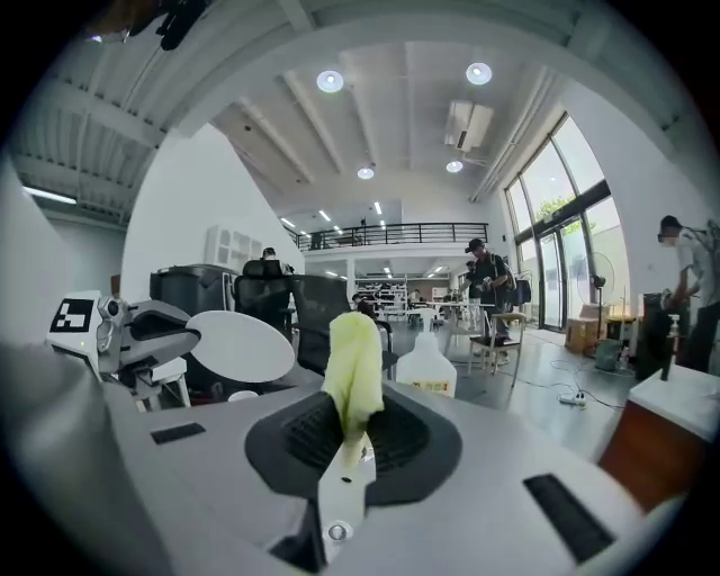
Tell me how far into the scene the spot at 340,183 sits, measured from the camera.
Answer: 585.6 cm
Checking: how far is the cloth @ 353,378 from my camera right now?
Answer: 8.7 cm
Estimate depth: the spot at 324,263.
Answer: 647.1 cm
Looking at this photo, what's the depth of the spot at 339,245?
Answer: 636.4 cm
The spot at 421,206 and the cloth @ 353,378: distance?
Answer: 672.4 cm
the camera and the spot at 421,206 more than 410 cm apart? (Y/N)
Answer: Y
